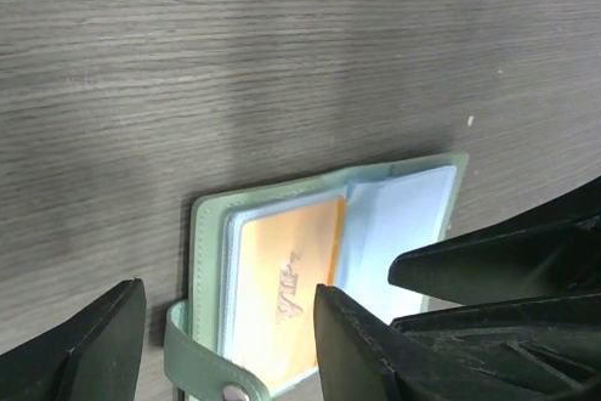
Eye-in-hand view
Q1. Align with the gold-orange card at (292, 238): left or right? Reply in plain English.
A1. I'm going with right.

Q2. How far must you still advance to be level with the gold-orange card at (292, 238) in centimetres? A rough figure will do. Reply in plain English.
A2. 4 centimeters forward.

